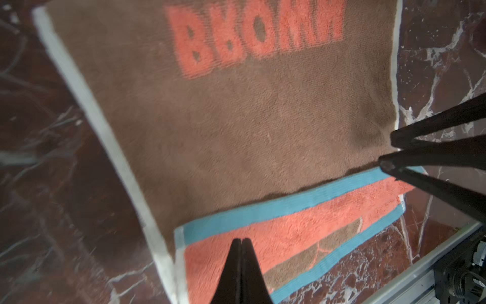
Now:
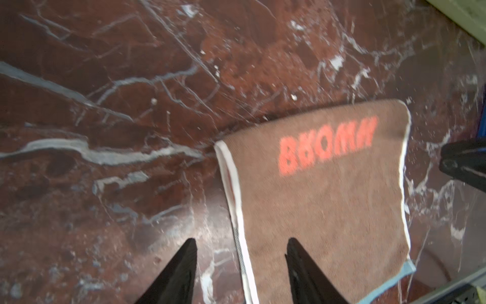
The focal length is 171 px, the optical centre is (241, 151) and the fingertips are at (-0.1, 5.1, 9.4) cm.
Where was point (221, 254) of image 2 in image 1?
[124, 280]
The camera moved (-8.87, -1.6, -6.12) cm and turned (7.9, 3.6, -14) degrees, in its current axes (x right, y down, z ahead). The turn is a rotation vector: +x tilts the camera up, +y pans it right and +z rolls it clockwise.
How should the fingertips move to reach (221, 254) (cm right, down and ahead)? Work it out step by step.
In image 1: (124, 280)
Lens distortion: small
Without the rotation = (124, 280) rotated by (-7.9, -3.6, 14) degrees = (56, 289)
Disparity in x = 56 - 221 = -165 px
Pixels from centre = 56 - 241 = -185 px
Depth = (focal length * move right - pixels from centre * move ahead) / disparity = (171 * (-8.87) - (-185) * (-6.12)) / (-165) = (-1516.77 - 1132.2) / (-165) = -2648.97 / (-165) = 16.1 cm
Right of the camera ~ -1.9 cm
Down from the camera ~ 9.1 cm
From the fingertips = (right, down, depth) - fingertips = (-1.9, 9.1, 16.1) - (-0.1, 5.1, 9.4) = (-1.8, 4.0, 6.7) cm
Between the fingers? no
